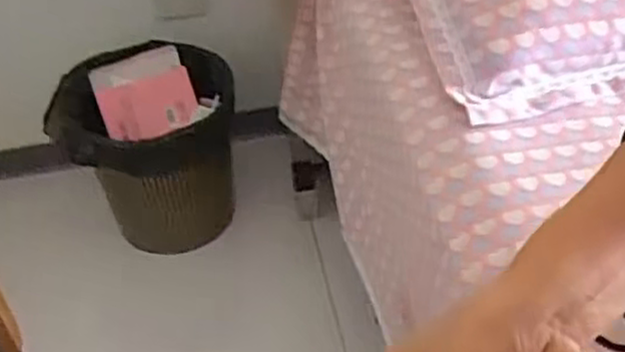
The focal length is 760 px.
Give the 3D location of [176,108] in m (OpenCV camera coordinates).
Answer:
(-0.211, -0.104, 1.173)

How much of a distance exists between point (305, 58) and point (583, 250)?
76.0 centimetres

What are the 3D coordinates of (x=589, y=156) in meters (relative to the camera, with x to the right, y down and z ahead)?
(0.237, -0.016, 0.653)

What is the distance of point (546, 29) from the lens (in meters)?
0.687

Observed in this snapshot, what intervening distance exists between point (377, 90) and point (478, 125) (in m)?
0.121

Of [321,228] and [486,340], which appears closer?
[486,340]

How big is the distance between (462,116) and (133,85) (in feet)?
2.101

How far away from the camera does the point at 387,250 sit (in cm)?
87.4

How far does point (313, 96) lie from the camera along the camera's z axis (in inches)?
43.94

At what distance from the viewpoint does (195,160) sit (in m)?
1.136

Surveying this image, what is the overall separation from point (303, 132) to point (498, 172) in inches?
21.98

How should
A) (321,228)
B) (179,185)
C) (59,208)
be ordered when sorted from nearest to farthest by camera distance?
(179,185)
(321,228)
(59,208)

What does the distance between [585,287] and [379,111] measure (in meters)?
0.436

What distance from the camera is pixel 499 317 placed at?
0.325m

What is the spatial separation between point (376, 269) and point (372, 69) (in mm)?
265

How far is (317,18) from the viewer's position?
1.000 meters

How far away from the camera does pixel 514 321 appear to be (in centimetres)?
32.4

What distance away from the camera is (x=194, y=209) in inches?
46.98

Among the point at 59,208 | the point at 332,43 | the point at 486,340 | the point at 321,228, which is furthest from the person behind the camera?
the point at 59,208

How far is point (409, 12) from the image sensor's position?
2.621 feet

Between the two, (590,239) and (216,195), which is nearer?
(590,239)

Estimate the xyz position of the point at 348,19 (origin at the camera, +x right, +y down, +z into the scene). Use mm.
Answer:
(39, -170, 825)

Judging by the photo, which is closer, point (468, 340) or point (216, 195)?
point (468, 340)
